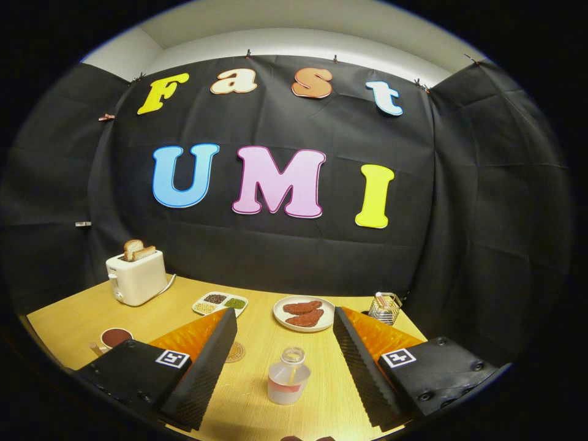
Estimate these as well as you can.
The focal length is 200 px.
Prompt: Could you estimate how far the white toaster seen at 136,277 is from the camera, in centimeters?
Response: 44.4 cm

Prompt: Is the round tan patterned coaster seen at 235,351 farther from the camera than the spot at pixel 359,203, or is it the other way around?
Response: the spot at pixel 359,203

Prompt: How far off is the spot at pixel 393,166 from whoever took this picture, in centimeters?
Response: 73.2 cm

